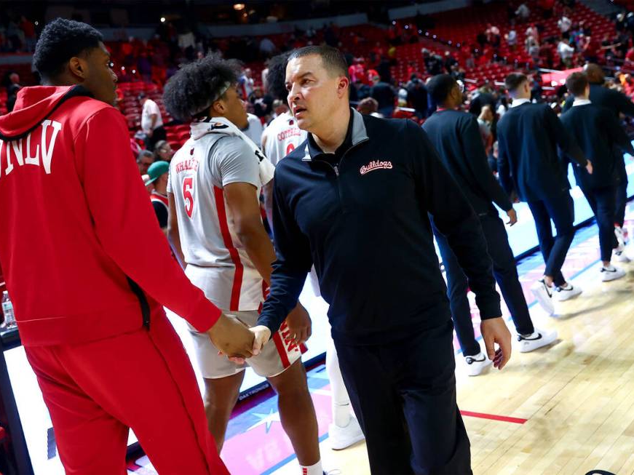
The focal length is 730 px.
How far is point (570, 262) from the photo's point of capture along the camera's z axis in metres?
6.61

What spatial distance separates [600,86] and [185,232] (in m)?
4.49

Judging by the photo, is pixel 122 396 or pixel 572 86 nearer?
pixel 122 396

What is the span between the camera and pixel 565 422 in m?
3.48

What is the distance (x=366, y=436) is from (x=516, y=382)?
6.95ft

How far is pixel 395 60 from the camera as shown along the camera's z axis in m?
22.4

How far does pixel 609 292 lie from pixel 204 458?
4.43 m

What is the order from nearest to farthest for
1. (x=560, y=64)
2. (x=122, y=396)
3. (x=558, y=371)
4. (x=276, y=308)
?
(x=122, y=396)
(x=276, y=308)
(x=558, y=371)
(x=560, y=64)

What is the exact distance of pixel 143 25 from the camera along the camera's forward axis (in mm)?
21735

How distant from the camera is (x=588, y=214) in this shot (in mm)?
8251

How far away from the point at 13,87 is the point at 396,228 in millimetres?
12063

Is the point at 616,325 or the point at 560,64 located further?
the point at 560,64

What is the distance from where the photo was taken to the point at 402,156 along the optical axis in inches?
84.3

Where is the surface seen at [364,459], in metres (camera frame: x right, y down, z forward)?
(0.22, 1.04, 3.41)

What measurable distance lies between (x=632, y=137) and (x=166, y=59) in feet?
38.8

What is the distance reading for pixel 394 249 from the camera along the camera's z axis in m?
2.11

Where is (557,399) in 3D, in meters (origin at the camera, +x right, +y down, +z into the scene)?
(1.26, 0.85, 3.78)

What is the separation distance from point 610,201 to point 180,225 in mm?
3985

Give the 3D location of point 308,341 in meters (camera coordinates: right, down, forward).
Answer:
(-0.06, 0.69, 4.80)

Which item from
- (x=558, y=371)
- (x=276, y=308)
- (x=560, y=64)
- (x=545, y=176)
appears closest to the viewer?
(x=276, y=308)

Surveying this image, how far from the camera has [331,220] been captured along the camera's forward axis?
2.13m

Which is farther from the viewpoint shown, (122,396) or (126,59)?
(126,59)

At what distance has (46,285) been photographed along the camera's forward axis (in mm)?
1918
